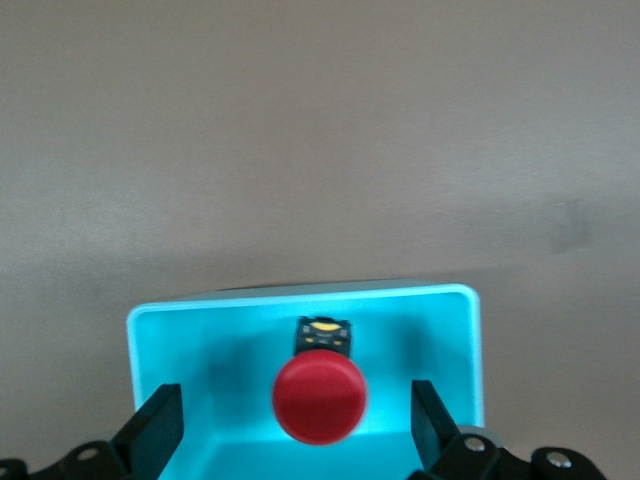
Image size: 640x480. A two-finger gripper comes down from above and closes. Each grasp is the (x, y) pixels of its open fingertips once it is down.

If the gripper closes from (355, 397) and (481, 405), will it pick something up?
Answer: No

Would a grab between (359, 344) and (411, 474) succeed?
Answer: No

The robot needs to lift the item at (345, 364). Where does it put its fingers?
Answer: [[253, 370], [382, 372]]

